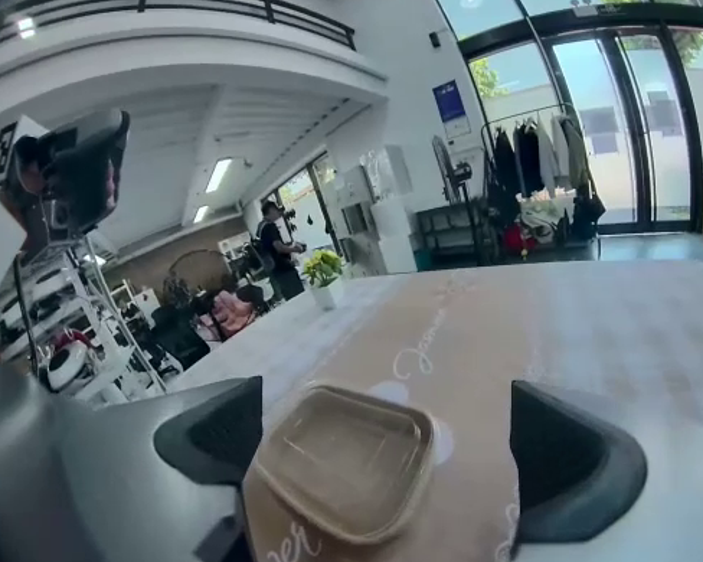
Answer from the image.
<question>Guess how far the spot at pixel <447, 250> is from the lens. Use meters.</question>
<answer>2.696 m</answer>
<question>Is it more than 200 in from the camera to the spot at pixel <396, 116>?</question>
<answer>No</answer>
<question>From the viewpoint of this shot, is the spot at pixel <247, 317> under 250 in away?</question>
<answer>Yes</answer>
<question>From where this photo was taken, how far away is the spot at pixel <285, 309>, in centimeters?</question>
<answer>74.8 cm</answer>
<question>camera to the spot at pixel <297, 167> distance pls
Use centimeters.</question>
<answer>450.8 cm</answer>
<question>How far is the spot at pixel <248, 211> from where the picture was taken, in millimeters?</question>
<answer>5833 mm</answer>
